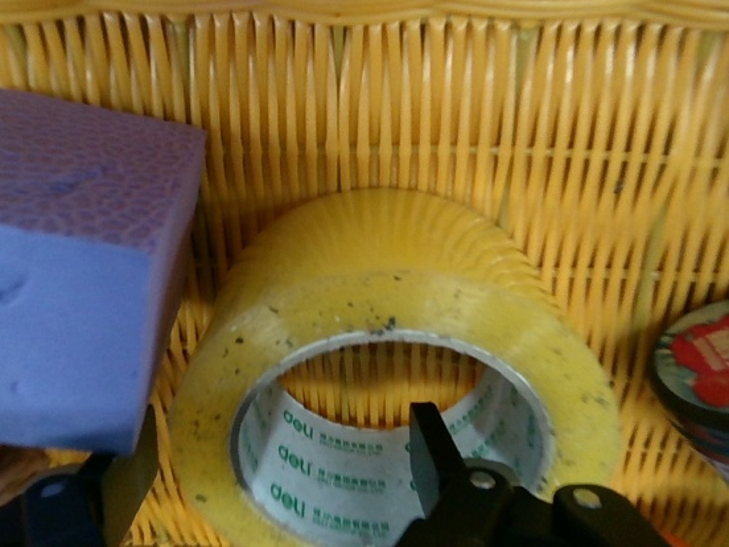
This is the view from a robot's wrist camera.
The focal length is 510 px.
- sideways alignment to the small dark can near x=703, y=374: right: 11.7 centimeters
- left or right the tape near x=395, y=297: right
